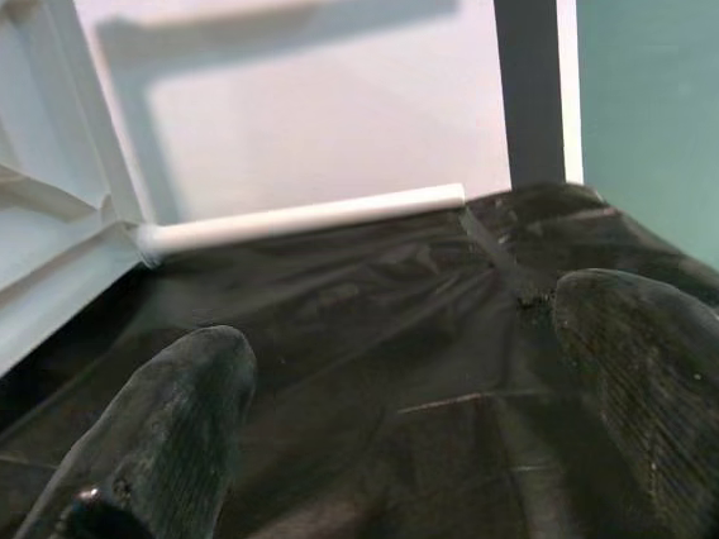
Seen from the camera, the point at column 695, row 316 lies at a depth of 7.1cm.
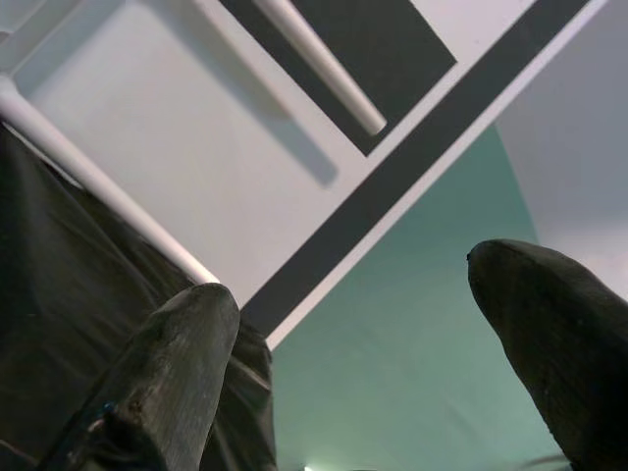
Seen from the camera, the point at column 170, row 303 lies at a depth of 8.3cm.
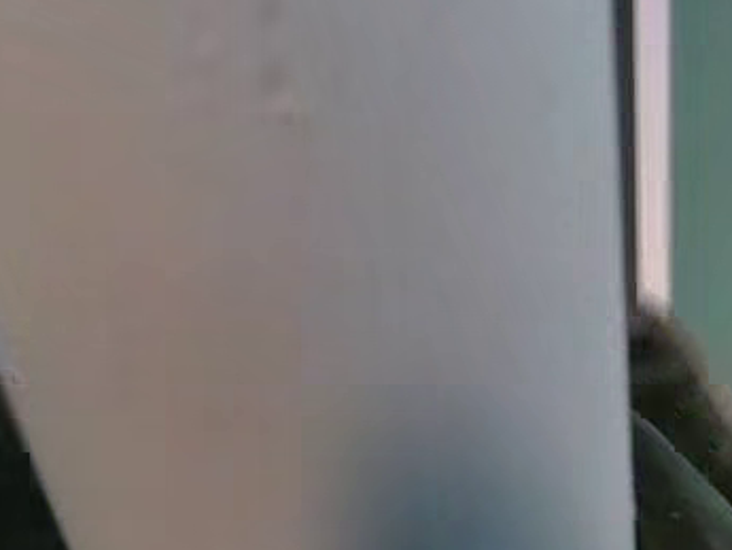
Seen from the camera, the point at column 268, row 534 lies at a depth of 5.5cm.
